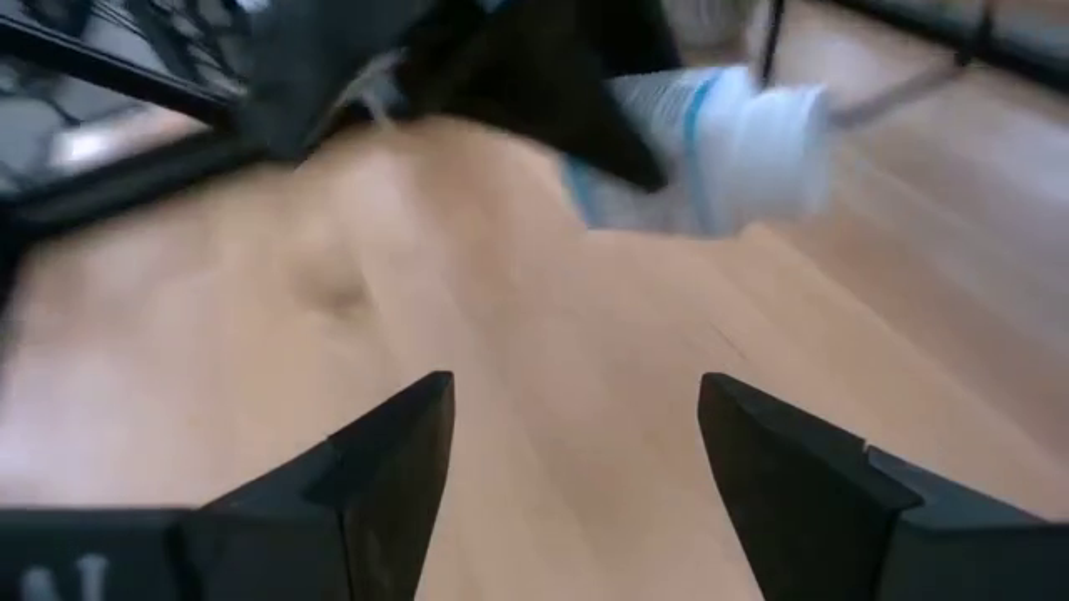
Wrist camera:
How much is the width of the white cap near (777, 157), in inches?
1.2 inches
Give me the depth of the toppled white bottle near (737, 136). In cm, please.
The camera is 15.3 centimeters from the toppled white bottle near (737, 136).
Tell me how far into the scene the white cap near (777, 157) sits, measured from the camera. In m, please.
It's about 0.150 meters away.
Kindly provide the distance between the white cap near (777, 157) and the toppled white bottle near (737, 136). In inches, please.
About 0.5 inches, straight-line.
